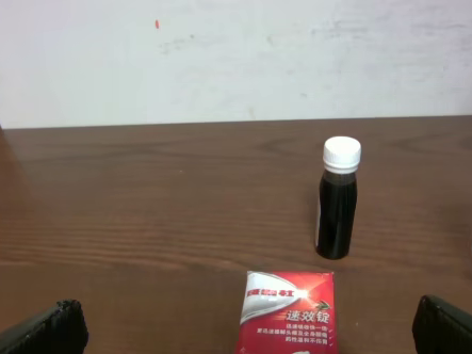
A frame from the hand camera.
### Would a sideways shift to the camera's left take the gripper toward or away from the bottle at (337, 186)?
Away from.

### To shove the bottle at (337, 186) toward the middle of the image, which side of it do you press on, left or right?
Right.

